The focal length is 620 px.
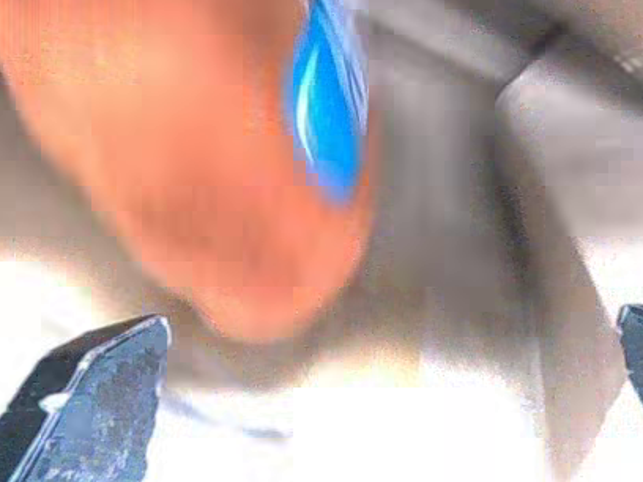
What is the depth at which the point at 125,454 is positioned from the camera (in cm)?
9.0

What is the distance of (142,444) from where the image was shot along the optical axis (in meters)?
0.099

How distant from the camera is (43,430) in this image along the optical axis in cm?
6.8

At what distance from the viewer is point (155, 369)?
0.105 metres
